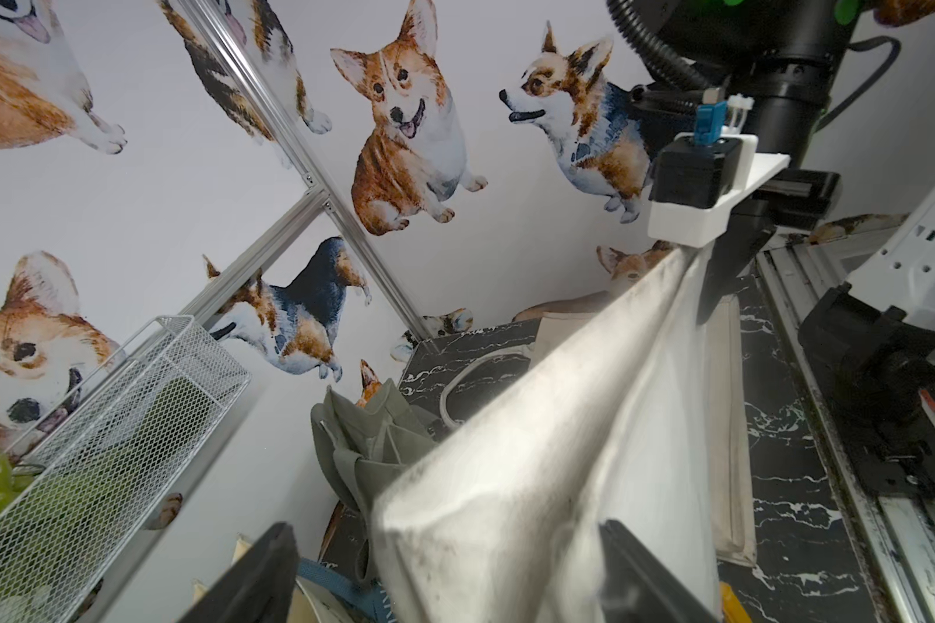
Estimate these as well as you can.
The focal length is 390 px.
Q1. Does the grey-green bag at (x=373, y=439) appear on the right-hand side relative to the gripper?
A1. No.

Q2. If the gripper moves 20 centimetres in the direction it points, is it still short of the grey-green bag, or not?
A2. Yes.

